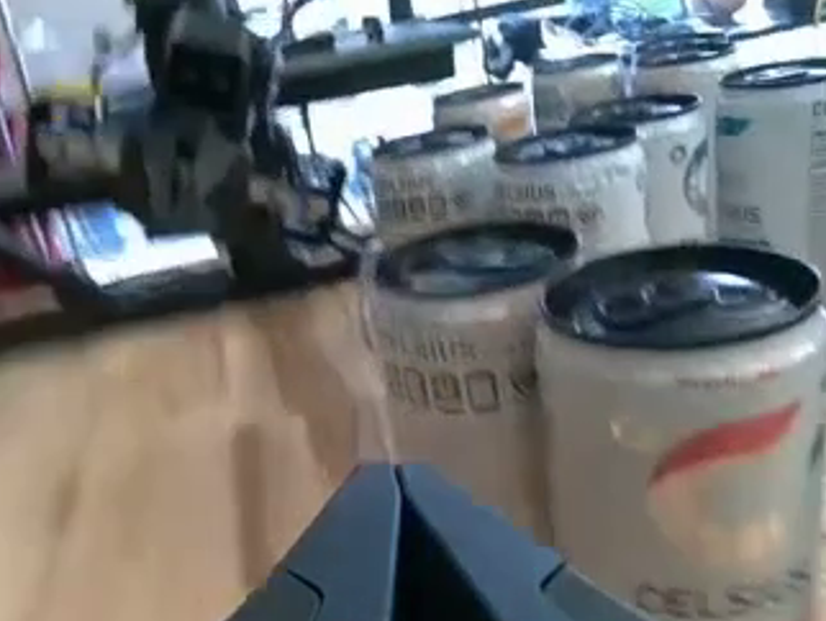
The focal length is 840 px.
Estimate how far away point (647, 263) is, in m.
0.178
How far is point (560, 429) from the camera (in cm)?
16.6
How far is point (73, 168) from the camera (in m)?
0.477
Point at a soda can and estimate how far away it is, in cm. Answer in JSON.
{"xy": [452, 286], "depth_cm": 19.7}
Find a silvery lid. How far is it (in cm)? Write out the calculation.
Position in the image: (670, 298)
Opposite edges: (544, 310), (820, 285)
Apparent span = √((820 − 544)² + (310 − 285)²) = 277 px
True span ≈ 5.1 cm
Distance from the camera = focal length × true span ÷ apparent span = 840 × 5.1 ÷ 277 = 15.5 cm
